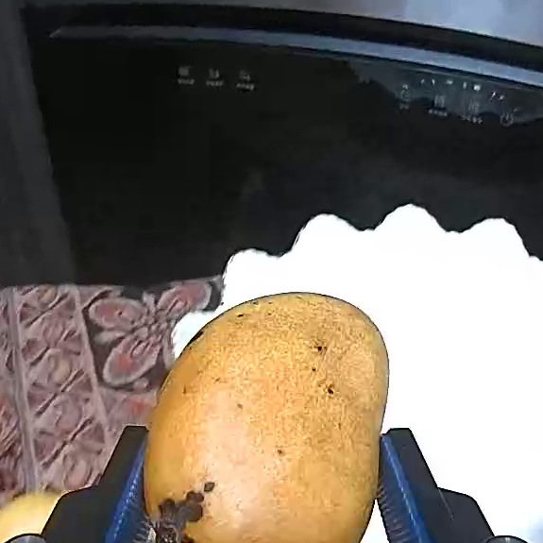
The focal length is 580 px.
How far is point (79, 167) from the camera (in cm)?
58.3
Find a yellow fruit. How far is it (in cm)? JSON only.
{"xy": [260, 488], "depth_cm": 9.0}
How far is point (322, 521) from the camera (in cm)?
9.2
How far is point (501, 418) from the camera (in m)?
0.330
